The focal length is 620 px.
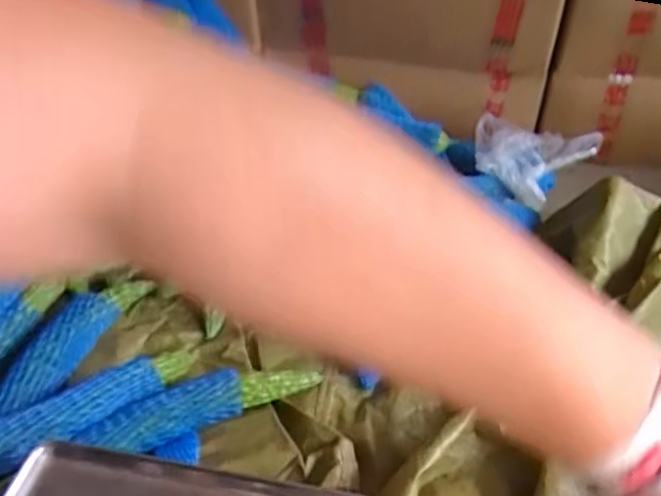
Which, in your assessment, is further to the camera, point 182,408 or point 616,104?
point 616,104

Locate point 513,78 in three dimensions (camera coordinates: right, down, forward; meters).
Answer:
(0.304, -0.280, 1.027)

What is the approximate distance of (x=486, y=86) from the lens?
1038 millimetres

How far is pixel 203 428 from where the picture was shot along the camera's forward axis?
0.719m

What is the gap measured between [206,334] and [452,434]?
1.176 ft

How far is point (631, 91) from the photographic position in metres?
1.011

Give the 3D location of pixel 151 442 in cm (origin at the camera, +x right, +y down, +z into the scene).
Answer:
(-20.0, 21.7, 69.1)

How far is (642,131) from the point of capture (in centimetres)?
106.3

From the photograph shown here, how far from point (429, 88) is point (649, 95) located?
363mm

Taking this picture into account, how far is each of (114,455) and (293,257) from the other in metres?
0.456

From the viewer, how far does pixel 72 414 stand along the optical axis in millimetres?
666

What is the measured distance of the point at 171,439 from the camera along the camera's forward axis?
27.51 inches

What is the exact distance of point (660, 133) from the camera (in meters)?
1.068

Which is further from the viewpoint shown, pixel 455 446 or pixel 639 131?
pixel 639 131

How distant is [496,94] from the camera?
3.449 feet

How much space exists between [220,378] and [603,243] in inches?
20.89

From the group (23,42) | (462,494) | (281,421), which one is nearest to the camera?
(23,42)

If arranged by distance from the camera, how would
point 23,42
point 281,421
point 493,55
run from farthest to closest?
point 493,55 → point 281,421 → point 23,42

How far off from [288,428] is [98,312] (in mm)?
305

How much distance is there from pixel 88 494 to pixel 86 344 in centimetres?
25.2

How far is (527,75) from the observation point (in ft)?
3.347

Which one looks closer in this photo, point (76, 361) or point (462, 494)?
point (462, 494)

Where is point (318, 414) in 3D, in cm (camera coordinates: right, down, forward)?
(-1.5, 19.6, 72.9)
